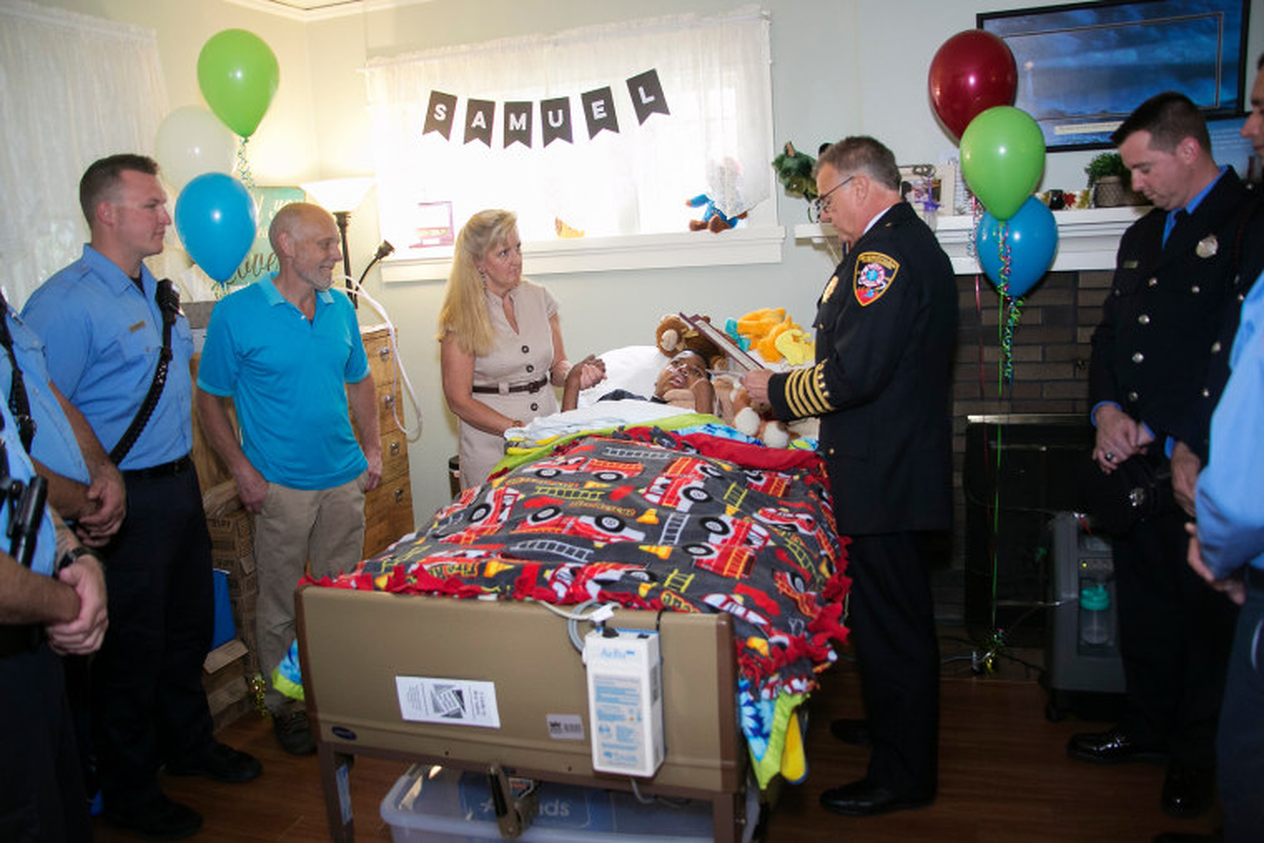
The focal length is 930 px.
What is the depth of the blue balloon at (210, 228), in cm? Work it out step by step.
Endpoints: (216, 172), (216, 282)
Physical size ≈ 37.8 cm
Size in pixels = 282 - 172 = 110 px
Distance from the camera = focal length · physical size / size in pixels = 930 · 37.8 / 110 = 319.6 cm
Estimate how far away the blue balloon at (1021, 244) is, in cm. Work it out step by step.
Endpoints: (1027, 199), (1027, 293)
Physical size ≈ 32.7 cm
Size in pixels = 293 - 199 = 94 px
Distance from the camera = focal length · physical size / size in pixels = 930 · 32.7 / 94 = 323.5 cm
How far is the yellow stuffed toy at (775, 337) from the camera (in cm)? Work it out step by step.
Endpoints: (748, 313), (804, 365)
Physical size ≈ 28.3 cm
Size in pixels = √((804 - 748)² + (365 - 313)²) = 76 px
Distance from the camera = focal length · physical size / size in pixels = 930 · 28.3 / 76 = 346.3 cm
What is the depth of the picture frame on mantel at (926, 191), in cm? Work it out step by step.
Endpoints: (903, 182), (960, 182)
Physical size ≈ 21.8 cm
Size in pixels = 960 - 903 = 57 px
Distance from the camera = focal length · physical size / size in pixels = 930 · 21.8 / 57 = 355.7 cm
